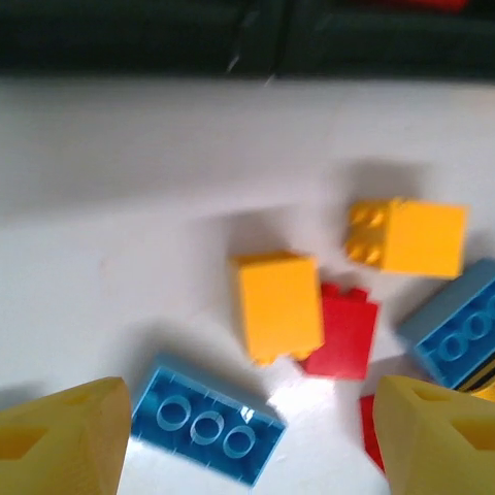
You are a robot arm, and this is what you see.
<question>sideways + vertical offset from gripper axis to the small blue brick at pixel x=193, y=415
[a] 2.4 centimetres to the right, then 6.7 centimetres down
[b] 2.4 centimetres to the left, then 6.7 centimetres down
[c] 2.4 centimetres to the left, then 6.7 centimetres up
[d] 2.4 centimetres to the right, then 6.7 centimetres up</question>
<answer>[b] 2.4 centimetres to the left, then 6.7 centimetres down</answer>
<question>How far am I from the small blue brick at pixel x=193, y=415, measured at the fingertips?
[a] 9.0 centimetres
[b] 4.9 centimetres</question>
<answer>[a] 9.0 centimetres</answer>
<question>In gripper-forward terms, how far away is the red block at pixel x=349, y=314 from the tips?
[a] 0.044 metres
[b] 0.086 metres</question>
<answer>[b] 0.086 metres</answer>
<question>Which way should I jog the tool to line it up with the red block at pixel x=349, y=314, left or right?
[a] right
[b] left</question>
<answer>[a] right</answer>
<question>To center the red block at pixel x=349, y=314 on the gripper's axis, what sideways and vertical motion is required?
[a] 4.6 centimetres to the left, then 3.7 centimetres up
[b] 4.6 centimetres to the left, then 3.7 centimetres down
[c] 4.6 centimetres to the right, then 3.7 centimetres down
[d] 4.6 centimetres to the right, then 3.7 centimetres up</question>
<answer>[c] 4.6 centimetres to the right, then 3.7 centimetres down</answer>
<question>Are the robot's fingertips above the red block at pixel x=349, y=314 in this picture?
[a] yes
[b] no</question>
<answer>[b] no</answer>
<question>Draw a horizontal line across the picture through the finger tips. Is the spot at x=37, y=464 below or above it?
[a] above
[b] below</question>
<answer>[b] below</answer>
